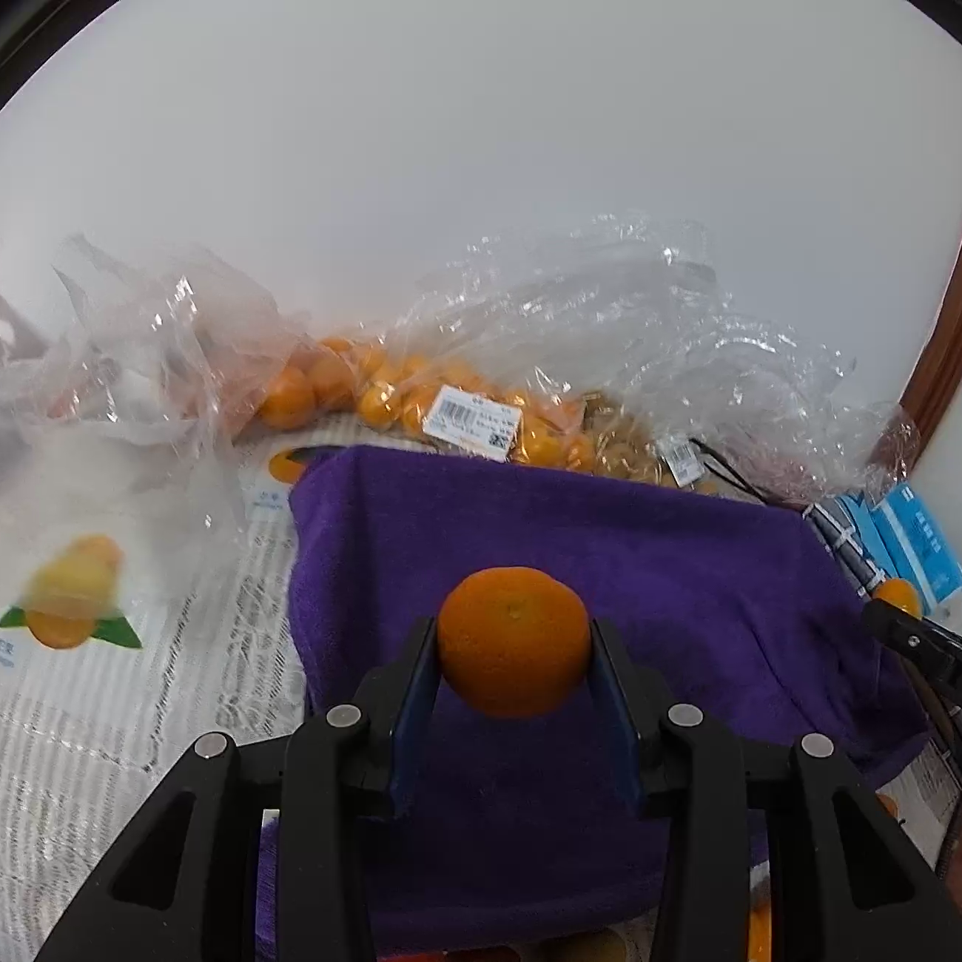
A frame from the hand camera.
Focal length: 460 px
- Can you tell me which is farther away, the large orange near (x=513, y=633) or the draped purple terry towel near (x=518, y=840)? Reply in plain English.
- Between the large orange near (x=513, y=633) and the draped purple terry towel near (x=518, y=840), the greater distance from the camera belongs to the draped purple terry towel.
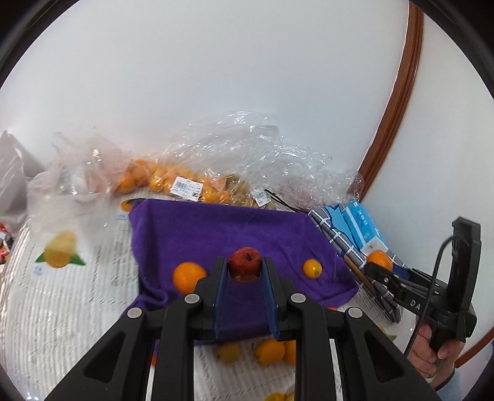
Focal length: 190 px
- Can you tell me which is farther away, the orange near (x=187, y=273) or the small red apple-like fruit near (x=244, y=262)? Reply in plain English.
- Between the orange near (x=187, y=273) and the small red apple-like fruit near (x=244, y=262), the greater distance from the camera belongs to the orange.
